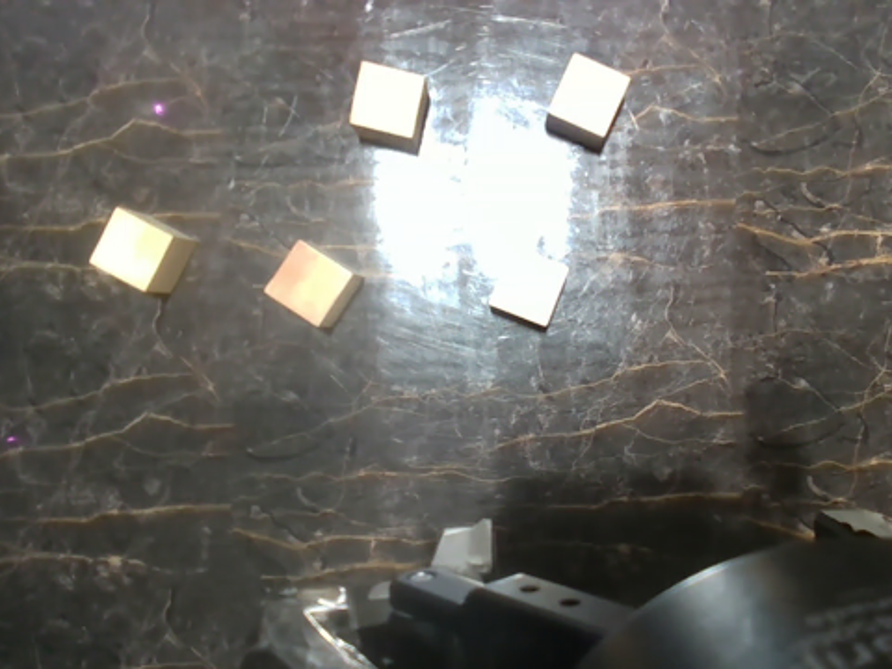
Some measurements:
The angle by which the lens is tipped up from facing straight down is 4 deg.
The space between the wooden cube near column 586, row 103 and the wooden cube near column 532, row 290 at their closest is 60 mm.
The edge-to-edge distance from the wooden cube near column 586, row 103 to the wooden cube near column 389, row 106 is 56 mm.
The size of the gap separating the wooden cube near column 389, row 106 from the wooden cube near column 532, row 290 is 73 mm.
